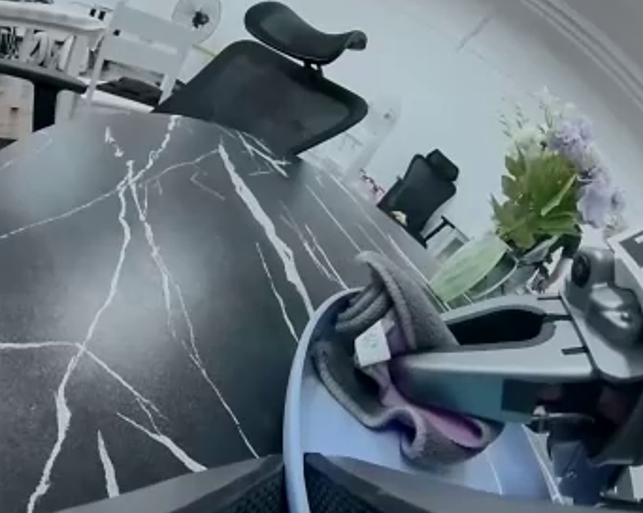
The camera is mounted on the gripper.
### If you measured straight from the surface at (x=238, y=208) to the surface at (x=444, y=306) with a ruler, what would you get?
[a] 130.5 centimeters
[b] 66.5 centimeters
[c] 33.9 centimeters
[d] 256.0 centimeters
c

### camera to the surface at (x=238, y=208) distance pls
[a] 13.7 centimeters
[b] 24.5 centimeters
b

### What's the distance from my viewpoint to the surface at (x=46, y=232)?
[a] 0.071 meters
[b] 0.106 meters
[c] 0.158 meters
b

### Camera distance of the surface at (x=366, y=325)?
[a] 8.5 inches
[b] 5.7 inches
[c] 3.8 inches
b

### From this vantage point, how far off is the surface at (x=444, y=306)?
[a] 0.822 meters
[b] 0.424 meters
b

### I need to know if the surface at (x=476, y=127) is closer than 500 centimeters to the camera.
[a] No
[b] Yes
b

